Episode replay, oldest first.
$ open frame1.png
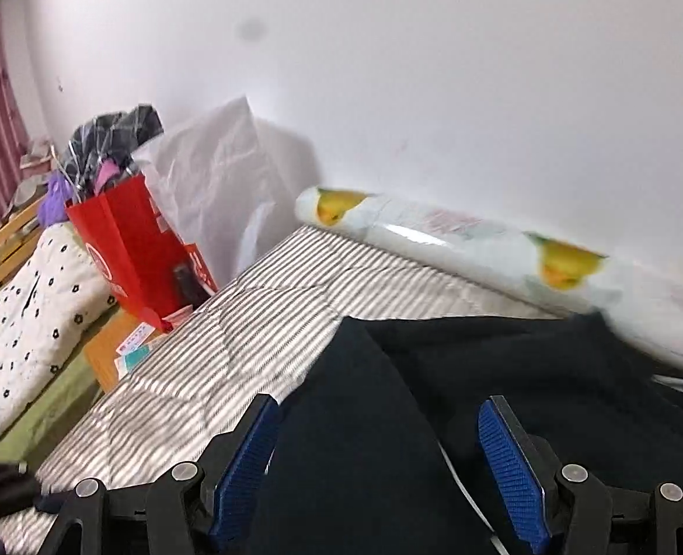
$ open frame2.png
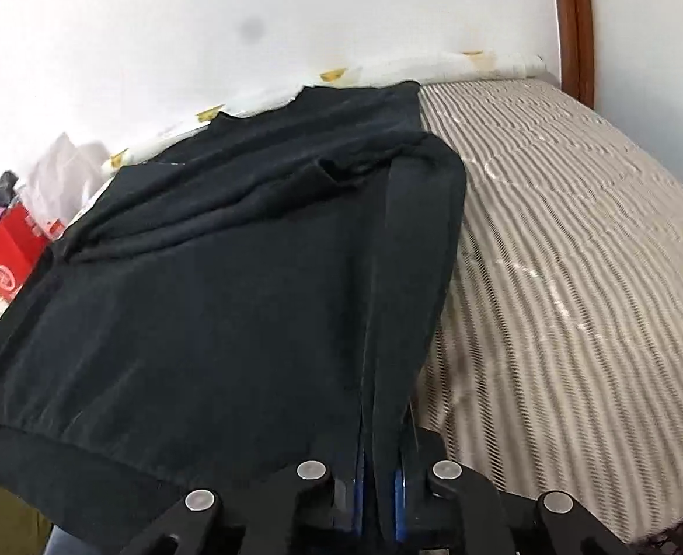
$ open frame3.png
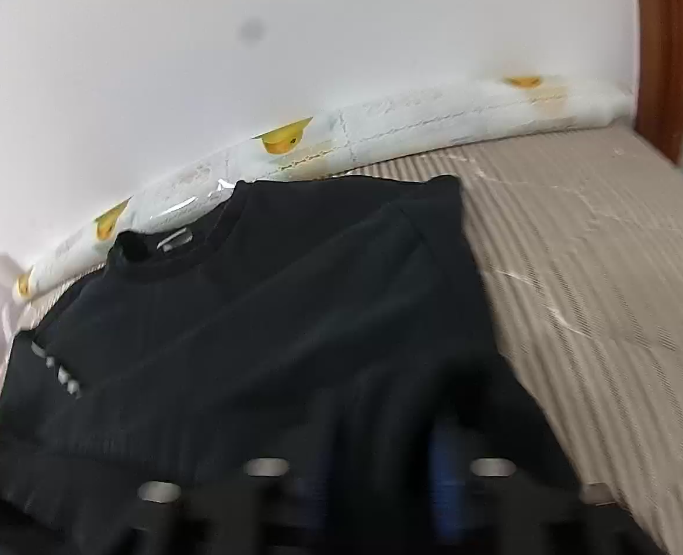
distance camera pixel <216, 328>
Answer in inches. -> Estimated at 9.5 inches.
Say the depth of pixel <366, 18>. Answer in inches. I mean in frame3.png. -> Roughly 11.2 inches from the viewpoint.
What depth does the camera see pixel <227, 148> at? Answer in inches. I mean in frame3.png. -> Close to 14.5 inches.
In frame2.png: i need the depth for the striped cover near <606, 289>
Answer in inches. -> The striped cover near <606, 289> sits about 7.3 inches away.
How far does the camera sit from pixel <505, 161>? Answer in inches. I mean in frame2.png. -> The camera is 12.3 inches from pixel <505, 161>.
